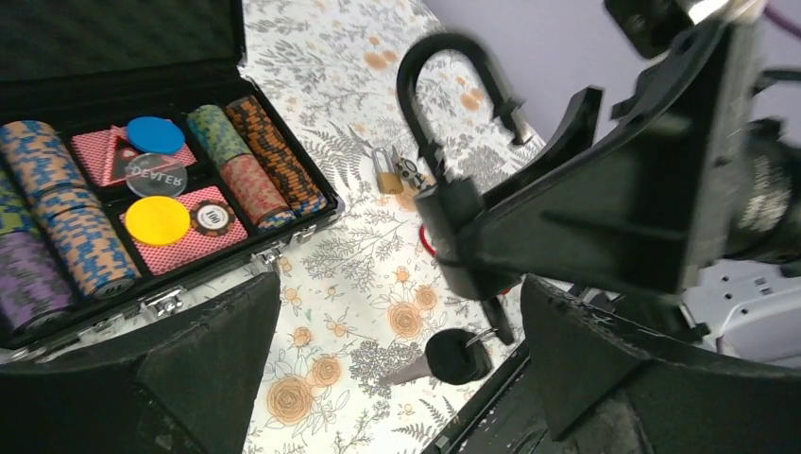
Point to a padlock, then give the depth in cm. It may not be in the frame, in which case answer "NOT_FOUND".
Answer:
(451,222), 15.7 centimeters
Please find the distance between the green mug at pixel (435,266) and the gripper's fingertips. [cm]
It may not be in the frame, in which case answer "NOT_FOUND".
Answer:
NOT_FOUND
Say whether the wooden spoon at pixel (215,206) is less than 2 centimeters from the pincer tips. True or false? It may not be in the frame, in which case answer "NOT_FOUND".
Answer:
NOT_FOUND
